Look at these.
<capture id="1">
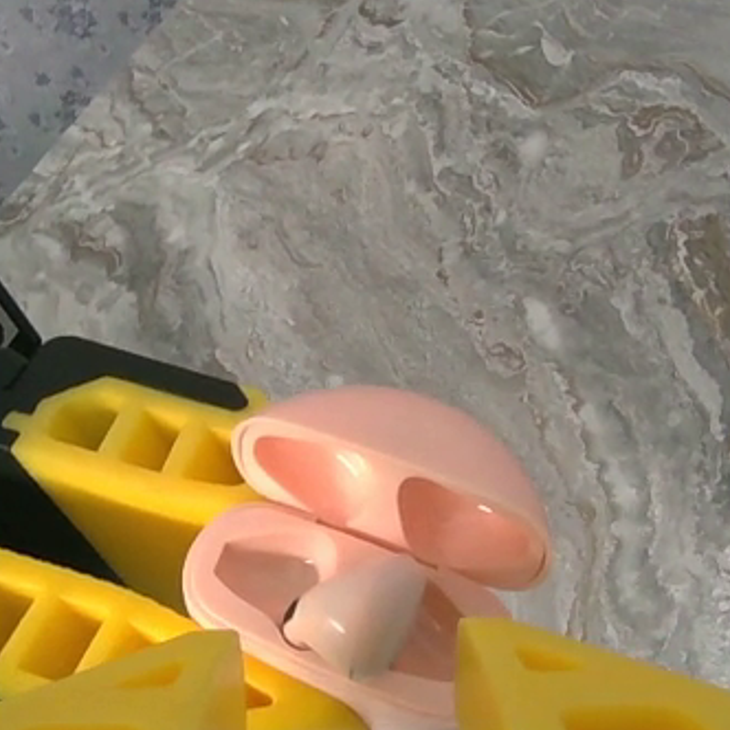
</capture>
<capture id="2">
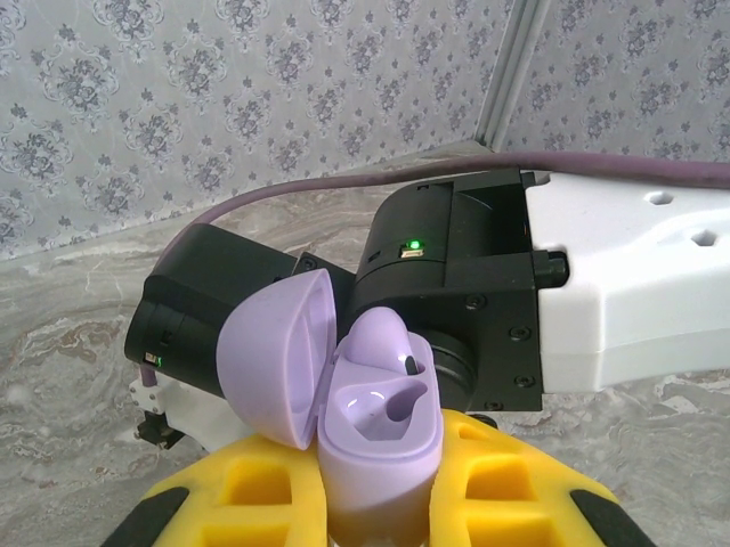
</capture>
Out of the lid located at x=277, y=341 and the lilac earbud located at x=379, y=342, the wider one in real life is the lid.
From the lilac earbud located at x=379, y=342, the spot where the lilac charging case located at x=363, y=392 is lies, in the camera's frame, 0.1 in to the left, 0.3 in down and 0.3 in back.
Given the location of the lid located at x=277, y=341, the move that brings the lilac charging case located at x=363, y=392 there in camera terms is 0.5 in to the left, 0.4 in up and 0.5 in back.
